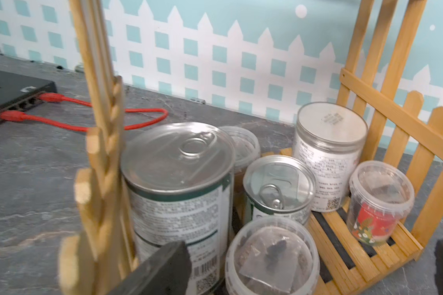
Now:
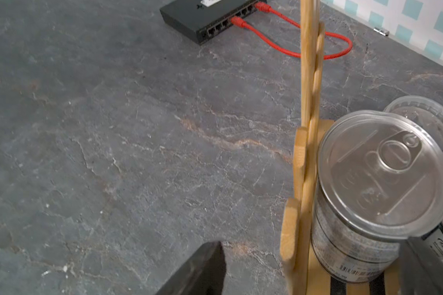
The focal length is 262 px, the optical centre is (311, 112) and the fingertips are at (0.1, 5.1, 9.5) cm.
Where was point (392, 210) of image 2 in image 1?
[195, 176]
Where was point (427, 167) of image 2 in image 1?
[219, 145]
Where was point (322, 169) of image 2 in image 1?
[128, 169]
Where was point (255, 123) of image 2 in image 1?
[51, 213]
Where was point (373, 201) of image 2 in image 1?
[179, 177]
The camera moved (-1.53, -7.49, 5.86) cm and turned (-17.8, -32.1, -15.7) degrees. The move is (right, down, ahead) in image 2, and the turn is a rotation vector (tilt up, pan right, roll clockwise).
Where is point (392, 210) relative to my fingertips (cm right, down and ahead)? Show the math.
In image 1: (195, 176)
Lens distortion: small
Corrected for the turn = (195, 176) rotated by (17.8, 32.1, 15.7) degrees = (348, 79)
Shift in y = 79 - 210 = -131 px
Pixels from centre = 79 - 112 = -33 px
Depth = (focal length · move down - pixels from centre · move ahead) / shift = (262 · (-7.49) - (-33) · 5.86) / (-131) = (-1962.38 - (-193.38)) / (-131) = -1769 / (-131) = 13.5 cm
Right of the camera ≈ 4.2 cm
Down from the camera ≈ 4.7 cm
Offset = (right, down, depth) - fingertips = (4.2, 4.7, 13.5) - (0.1, 5.1, 9.5) = (4.1, -0.4, 4.0) cm
Between the fingers? no
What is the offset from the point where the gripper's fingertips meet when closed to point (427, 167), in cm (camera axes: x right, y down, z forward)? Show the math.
In image 1: (219, 145)
Lens distortion: small
Corrected for the turn = (219, 145) rotated by (17.8, 32.1, 15.7) degrees = (376, 57)
Shift in y = 57 - 167 = -110 px
Pixels from centre = 57 - 112 = -55 px
Depth = (focal length · move down - pixels from centre · move ahead) / shift = (262 · (-7.49) - (-55) · 5.86) / (-110) = (-1962.38 - (-322.3)) / (-110) = -1640.08 / (-110) = 14.9 cm
Right of the camera ≈ 6.6 cm
Down from the camera ≈ 2.9 cm
Offset = (right, down, depth) - fingertips = (6.6, 2.9, 14.9) - (0.1, 5.1, 9.5) = (6.5, -2.2, 5.4) cm
Between the fingers? no
